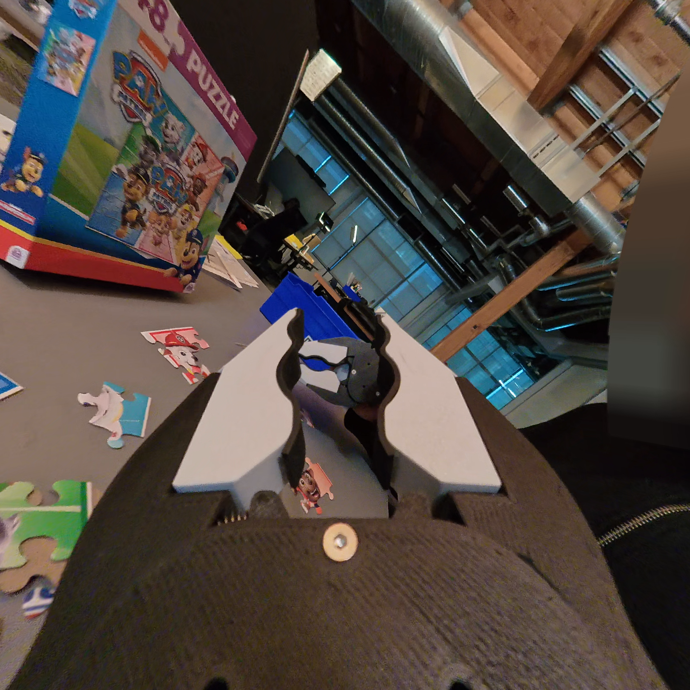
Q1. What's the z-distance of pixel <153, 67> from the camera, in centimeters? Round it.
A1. Around 21 cm

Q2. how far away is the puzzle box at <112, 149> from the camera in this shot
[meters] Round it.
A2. Around 0.21 m

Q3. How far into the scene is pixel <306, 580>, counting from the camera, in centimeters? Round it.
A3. Around 5 cm

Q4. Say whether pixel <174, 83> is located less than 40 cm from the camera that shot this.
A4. Yes

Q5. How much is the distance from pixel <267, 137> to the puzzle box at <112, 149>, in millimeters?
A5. Around 313 mm

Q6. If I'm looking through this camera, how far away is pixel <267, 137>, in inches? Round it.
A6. Around 18 in

